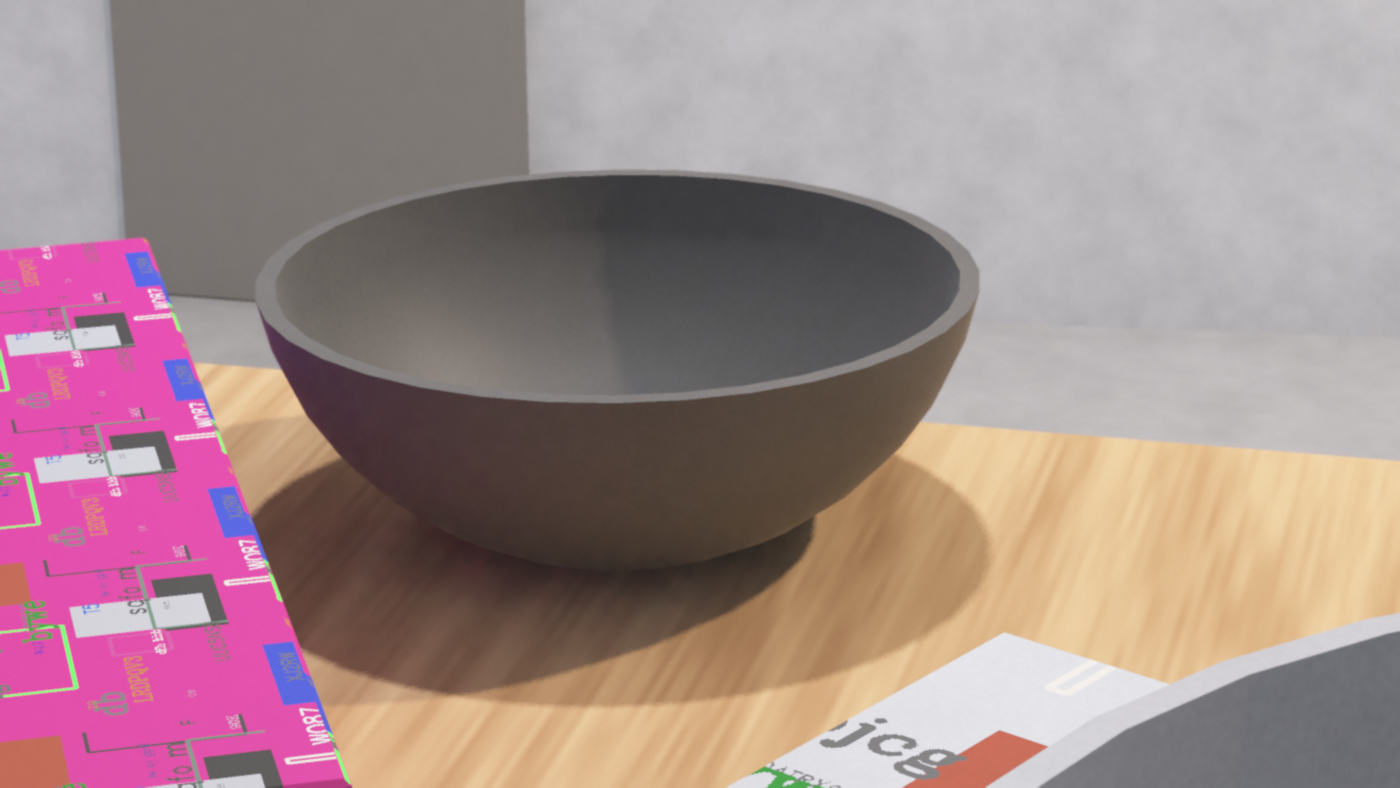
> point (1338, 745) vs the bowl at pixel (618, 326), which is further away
bowl at pixel (618, 326)
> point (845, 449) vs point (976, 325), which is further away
point (976, 325)
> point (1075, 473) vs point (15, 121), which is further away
point (15, 121)
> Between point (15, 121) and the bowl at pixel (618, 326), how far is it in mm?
2497
